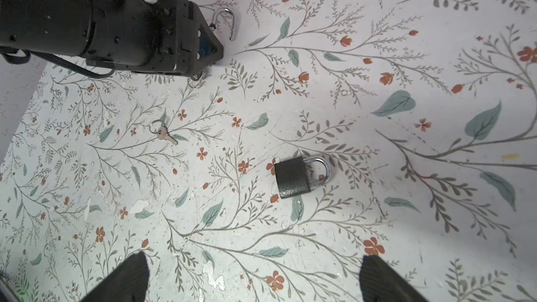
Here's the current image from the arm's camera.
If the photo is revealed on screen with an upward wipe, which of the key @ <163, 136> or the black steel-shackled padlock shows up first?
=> the black steel-shackled padlock
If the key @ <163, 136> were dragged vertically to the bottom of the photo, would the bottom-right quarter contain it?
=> no
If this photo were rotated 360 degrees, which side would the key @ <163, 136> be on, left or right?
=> left
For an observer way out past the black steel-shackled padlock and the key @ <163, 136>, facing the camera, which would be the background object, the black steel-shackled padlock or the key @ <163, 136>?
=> the black steel-shackled padlock
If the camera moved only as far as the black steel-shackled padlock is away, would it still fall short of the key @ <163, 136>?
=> yes
